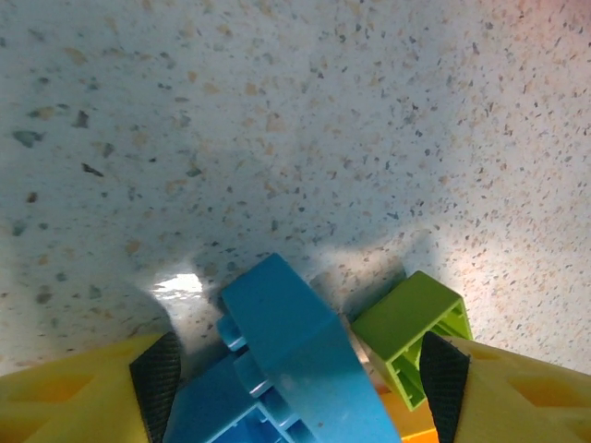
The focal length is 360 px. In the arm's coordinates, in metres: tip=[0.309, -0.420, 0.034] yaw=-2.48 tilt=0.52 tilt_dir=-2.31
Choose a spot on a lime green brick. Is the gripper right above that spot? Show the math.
Lime green brick: at (421, 305)
Going straight down, the gripper lands at: (300, 352)
Offset right in the image ≈ 0.044 m
Offset up in the image ≈ -0.002 m
Image right, in the arm's axes = (cos(yaw), sin(yaw)) = (cos(-2.48), sin(-2.48)) = (-0.789, -0.614)
Image up, in the arm's axes = (-sin(yaw), cos(yaw)) = (0.614, -0.789)
Move = offset right × image right + offset up × image up = 0.044 × (-0.789, -0.614) + (-0.002) × (0.614, -0.789) = (-0.036, -0.025) m
Target = tip + move = (0.309, -0.420) + (-0.036, -0.025) = (0.273, -0.445) m
Distance to move = √((-0.036)² + (-0.025)²) = 0.044 m
Lined up (within 0.02 m)? 0.044 ≥ 0.02, so no
